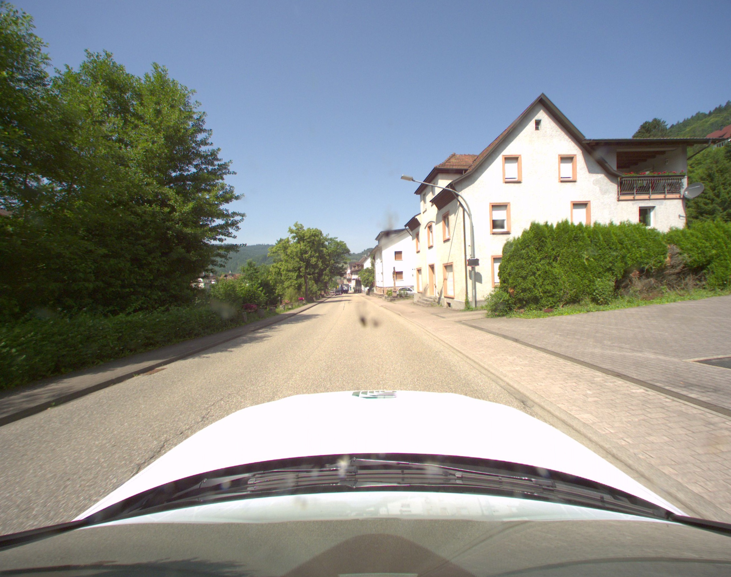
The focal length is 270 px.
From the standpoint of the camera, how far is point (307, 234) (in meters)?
33.6

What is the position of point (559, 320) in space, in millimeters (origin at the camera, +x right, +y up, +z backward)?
(6267, -1094, -9056)

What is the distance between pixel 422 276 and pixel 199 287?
16.6 m

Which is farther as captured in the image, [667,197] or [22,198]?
[667,197]

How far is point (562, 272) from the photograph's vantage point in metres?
11.0

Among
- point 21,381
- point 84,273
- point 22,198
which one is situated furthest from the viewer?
point 84,273

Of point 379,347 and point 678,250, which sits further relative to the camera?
point 678,250

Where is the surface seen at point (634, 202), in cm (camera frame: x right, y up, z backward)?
(1590, 501, -1651)

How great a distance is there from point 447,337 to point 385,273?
32.4 metres

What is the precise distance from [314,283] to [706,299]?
138ft

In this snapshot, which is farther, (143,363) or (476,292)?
(476,292)

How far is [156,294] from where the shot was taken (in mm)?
10025

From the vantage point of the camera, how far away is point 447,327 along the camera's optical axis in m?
9.94

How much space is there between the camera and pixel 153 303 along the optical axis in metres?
10.00

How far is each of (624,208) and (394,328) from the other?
16.8 m

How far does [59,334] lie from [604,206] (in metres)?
23.4

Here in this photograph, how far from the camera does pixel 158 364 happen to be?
20.8 feet

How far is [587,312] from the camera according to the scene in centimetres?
992

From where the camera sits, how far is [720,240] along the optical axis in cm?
1146

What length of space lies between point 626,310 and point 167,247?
17.5 meters

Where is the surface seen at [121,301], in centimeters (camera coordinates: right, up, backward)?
(-832, -47, -912)

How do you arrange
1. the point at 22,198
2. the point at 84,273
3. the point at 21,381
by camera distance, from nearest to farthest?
the point at 21,381, the point at 22,198, the point at 84,273

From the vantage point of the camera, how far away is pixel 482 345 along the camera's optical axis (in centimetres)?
681
